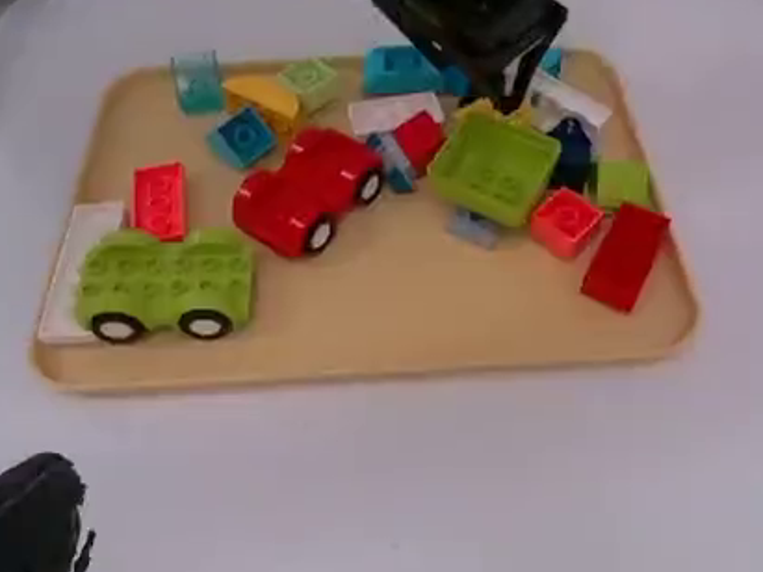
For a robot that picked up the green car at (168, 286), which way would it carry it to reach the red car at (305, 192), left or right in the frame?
Right.
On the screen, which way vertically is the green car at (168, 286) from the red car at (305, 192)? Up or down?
Down.
